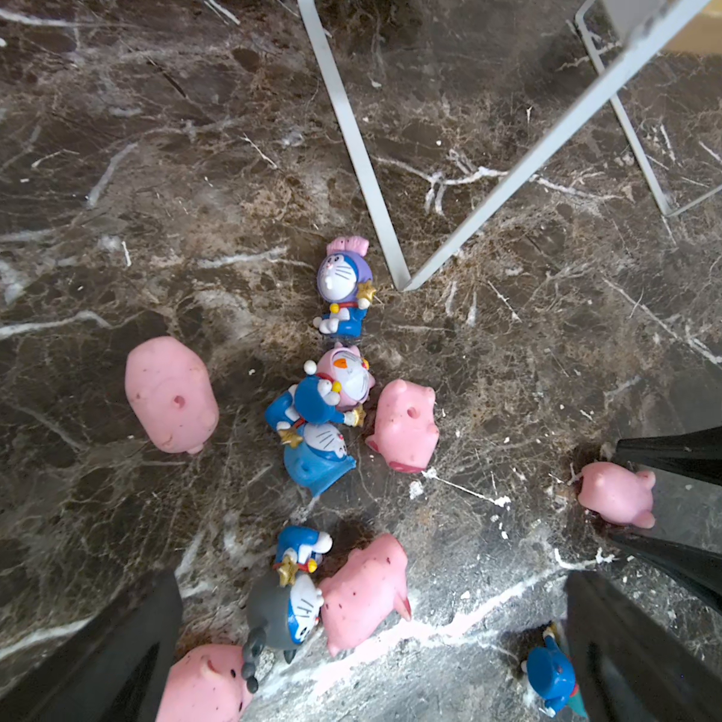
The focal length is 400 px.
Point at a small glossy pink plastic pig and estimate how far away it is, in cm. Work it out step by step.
Pixel: (617, 490)
Opposite edges: (614, 523), (621, 466)
Span in pixels = sqrt((621 - 614)**2 + (523 - 466)**2) = 57 px
Actual span ~ 3.3 cm
Distance = focal length * actual span / span in pixels = 400 * 3.3 / 57 = 23.2 cm
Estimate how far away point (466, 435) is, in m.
0.239
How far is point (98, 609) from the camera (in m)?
0.161
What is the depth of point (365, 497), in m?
0.209
